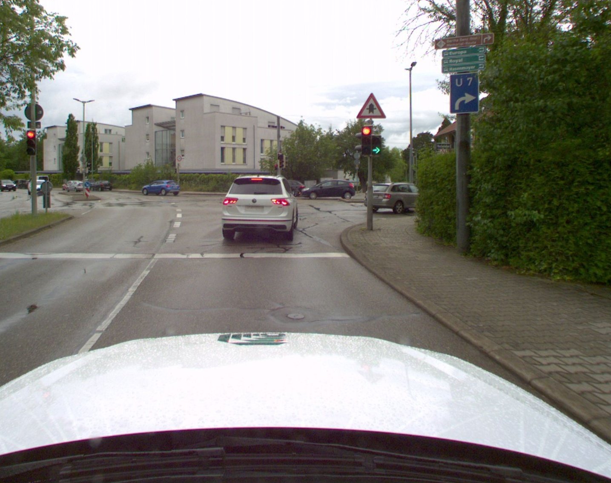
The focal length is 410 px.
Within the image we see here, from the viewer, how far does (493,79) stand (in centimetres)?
690

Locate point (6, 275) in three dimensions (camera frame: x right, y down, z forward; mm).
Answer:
(-4707, 562, 6022)

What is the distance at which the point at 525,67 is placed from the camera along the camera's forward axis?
6298 millimetres

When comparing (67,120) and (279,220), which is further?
(67,120)

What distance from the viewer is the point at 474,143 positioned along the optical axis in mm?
7358

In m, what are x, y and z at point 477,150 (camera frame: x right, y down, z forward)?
(2.87, -1.57, 7.38)

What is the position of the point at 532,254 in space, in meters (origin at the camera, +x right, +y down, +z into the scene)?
(3.32, 0.13, 6.87)

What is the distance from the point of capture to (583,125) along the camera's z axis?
6.23 metres

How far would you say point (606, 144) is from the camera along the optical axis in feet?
19.4

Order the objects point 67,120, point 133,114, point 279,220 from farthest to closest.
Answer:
point 67,120 → point 133,114 → point 279,220

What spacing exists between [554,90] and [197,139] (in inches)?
2037

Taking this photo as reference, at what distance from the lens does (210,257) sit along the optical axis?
8025mm

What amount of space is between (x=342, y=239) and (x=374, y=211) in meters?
11.3

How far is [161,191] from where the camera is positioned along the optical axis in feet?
127

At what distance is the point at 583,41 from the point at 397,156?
190 feet

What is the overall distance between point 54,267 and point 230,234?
428 cm

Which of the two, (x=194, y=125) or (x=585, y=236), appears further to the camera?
(x=194, y=125)

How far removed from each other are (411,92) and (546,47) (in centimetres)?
2299

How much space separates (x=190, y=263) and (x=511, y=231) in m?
5.45

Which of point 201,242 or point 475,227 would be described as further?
point 201,242

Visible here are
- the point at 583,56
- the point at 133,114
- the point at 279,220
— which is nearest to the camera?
the point at 583,56

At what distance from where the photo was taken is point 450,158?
30.5 feet

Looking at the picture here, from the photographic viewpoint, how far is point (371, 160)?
62677mm
